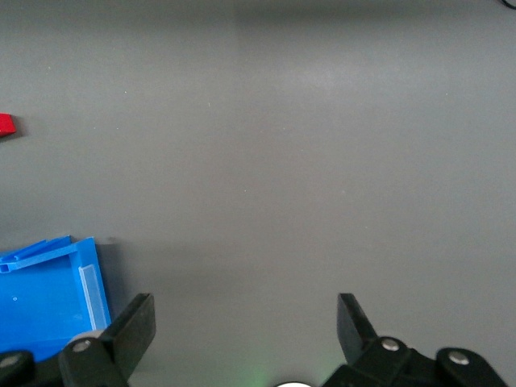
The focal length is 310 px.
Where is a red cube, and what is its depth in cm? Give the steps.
Pixel: (6, 124)
Edge pixels: (8, 114), (8, 135)
Size in pixels = 135 − 114 = 21 px
Real size ≈ 4.0 cm
Distance = focal length × real size ÷ size in pixels = 310 × 4.0 ÷ 21 = 59.0 cm
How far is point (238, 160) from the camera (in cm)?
59.8
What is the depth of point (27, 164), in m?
0.604
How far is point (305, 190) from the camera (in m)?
0.605
